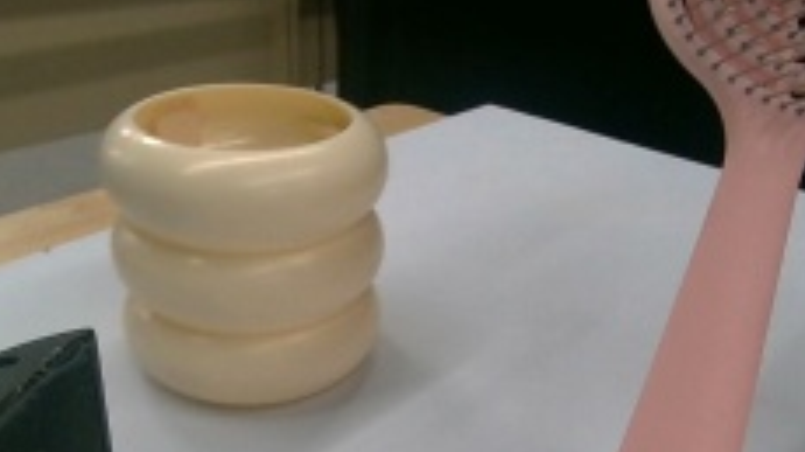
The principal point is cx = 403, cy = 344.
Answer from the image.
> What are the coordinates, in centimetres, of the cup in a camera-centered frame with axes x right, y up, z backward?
-5.2, 3.4, -24.9
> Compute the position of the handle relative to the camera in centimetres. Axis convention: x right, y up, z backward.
7.7, 0.0, -18.9
